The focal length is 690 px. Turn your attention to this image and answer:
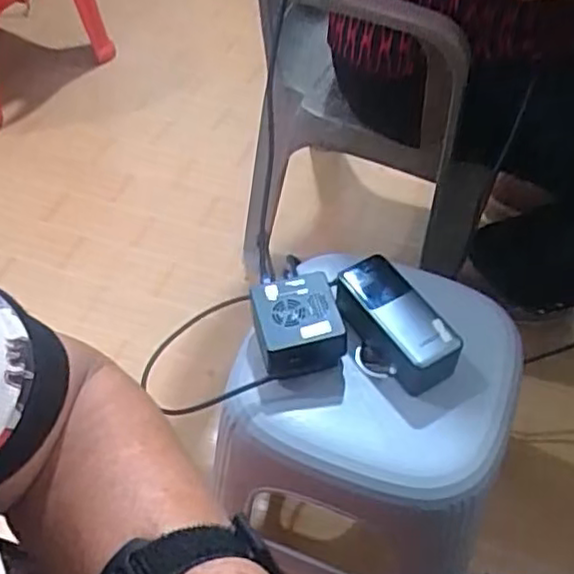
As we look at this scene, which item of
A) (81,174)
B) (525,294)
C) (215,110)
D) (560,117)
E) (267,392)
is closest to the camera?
(267,392)

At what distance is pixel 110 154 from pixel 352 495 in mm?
882

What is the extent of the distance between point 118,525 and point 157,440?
43 mm

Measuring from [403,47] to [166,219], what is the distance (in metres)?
0.56

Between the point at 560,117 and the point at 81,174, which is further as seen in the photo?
the point at 81,174

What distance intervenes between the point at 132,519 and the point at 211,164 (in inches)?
44.43

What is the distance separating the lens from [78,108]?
147.3 centimetres

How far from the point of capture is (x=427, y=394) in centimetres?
63.0

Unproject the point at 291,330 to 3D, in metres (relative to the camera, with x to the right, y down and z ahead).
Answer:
(0.004, 0.039, 0.605)

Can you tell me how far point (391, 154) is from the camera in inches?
33.91

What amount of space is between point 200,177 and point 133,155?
5.04 inches

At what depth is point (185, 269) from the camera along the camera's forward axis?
3.721ft

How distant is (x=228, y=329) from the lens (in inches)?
38.80

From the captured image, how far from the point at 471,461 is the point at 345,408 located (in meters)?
0.12

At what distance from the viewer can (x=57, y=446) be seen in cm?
27.3

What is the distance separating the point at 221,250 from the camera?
1.16 m

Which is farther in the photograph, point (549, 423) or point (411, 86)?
point (549, 423)

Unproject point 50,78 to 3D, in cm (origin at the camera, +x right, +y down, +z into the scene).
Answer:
(-55.5, -48.7, 166.4)

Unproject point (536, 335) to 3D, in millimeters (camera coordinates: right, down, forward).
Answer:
(388, 76, 1066)

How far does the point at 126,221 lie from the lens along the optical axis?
1.19m

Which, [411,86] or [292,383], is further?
[411,86]

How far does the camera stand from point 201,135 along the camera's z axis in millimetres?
1392

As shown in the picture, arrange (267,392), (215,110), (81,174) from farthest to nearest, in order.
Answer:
(215,110), (81,174), (267,392)
